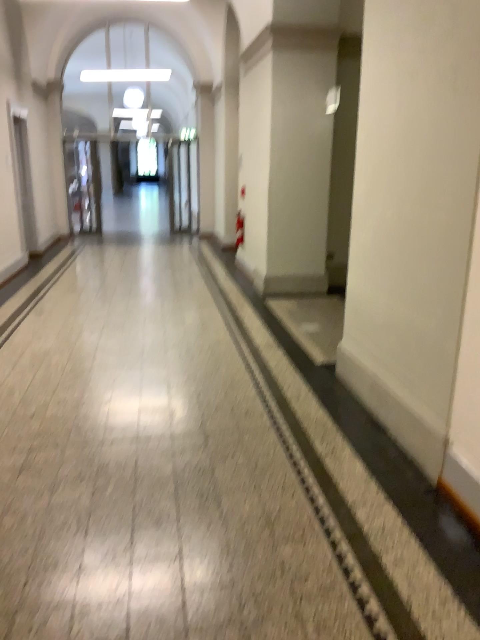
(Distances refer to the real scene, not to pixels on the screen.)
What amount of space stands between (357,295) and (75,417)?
6.77ft

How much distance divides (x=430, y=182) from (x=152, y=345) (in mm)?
2861

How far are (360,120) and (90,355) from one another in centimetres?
282

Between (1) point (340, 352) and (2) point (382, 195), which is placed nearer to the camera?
(2) point (382, 195)

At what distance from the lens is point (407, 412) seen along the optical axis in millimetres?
2971

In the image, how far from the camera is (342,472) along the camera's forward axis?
282 cm

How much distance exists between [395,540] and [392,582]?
0.25m

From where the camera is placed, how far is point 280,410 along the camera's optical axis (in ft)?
11.7

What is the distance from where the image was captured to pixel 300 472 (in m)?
2.82

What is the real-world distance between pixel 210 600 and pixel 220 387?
1.98 m

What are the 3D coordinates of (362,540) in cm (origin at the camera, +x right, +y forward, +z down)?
(53, 231, 98)

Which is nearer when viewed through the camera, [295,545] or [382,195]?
[295,545]

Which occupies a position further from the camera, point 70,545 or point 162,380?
point 162,380

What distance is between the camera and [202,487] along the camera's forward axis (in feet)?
8.82

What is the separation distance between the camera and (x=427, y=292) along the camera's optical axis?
2.76 m

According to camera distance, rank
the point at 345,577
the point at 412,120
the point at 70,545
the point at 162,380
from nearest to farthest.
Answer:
1. the point at 345,577
2. the point at 70,545
3. the point at 412,120
4. the point at 162,380

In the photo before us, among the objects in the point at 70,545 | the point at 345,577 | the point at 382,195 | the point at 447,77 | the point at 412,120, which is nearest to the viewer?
the point at 345,577

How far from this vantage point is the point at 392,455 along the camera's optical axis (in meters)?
3.00

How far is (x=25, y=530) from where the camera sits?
7.79 feet

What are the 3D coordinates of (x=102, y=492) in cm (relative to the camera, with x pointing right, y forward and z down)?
(-67, 264, 89)

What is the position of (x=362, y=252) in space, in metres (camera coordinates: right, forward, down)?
(0.83, 3.61, -0.41)

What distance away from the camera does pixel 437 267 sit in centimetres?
265

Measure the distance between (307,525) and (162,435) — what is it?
3.71ft
